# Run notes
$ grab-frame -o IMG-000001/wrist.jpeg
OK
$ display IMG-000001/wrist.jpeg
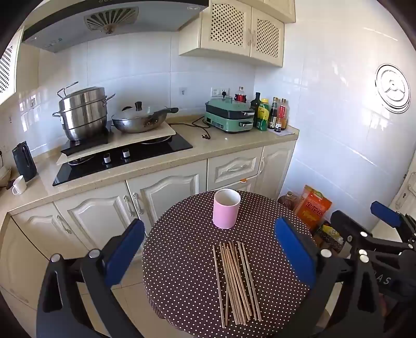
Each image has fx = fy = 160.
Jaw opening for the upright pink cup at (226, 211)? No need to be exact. about 8 cm
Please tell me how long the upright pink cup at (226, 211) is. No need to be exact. about 13 cm
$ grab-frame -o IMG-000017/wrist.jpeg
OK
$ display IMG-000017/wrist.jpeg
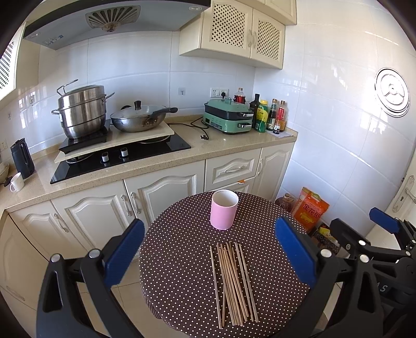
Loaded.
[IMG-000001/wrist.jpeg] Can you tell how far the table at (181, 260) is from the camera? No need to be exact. about 40 cm
